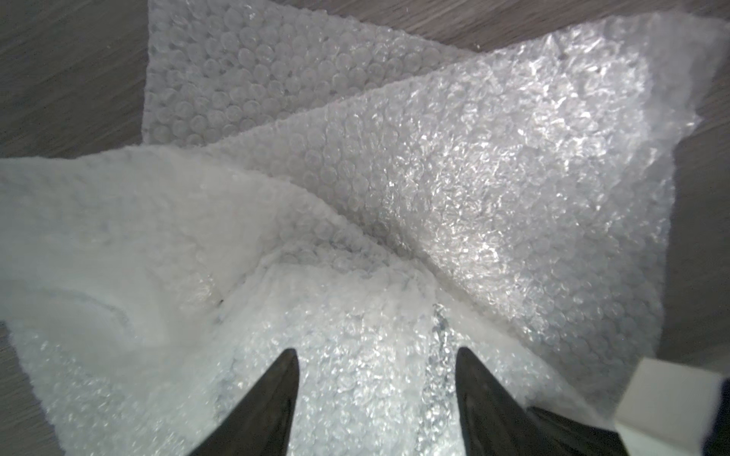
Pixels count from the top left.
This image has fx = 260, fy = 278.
to reach the bubble wrap @ (x=490, y=171) the gripper should move how much each direction in its frame
Measure in centimetres.
=> right by 6.5 cm / up by 5.0 cm / forward by 6.9 cm
